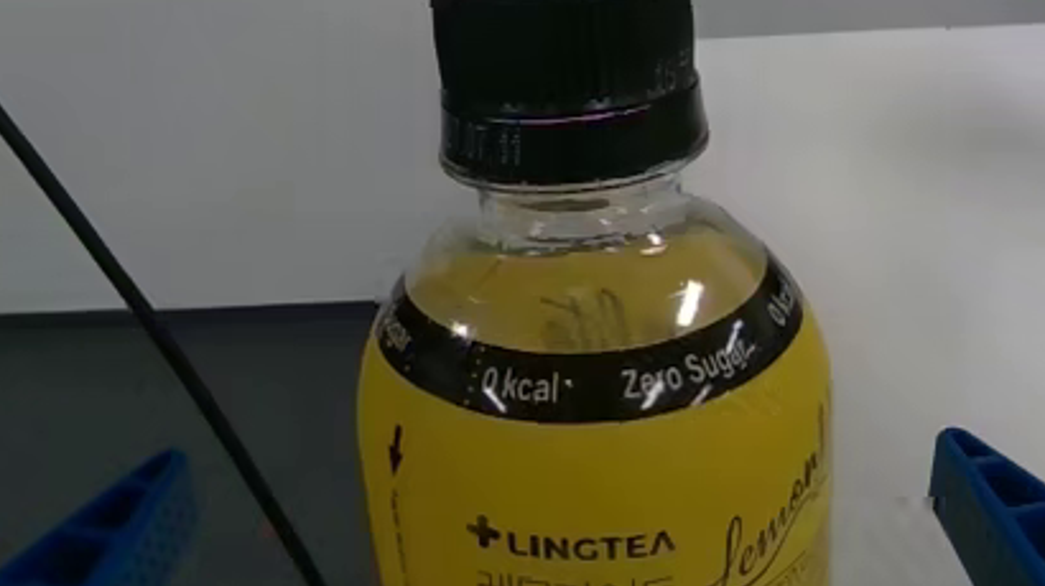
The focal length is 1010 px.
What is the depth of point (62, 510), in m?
1.51
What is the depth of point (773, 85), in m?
0.76
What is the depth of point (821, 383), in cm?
12.3
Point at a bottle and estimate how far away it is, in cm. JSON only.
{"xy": [592, 505], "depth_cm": 10.6}
